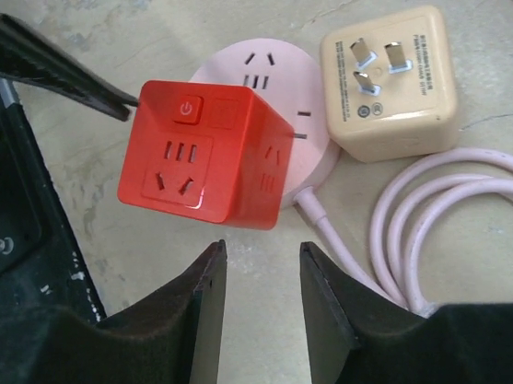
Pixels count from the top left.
> To move the red square socket adapter onto the spot of the beige square plug block at (390,91) by the shortest path, which way does it go in the image, left or right?
[A] left
[B] right
[B] right
> If the red square socket adapter is going to bump into the beige square plug block at (390,91) by moving sideways, it has to move which way in the picture, right or left?
[A] left
[B] right
[B] right
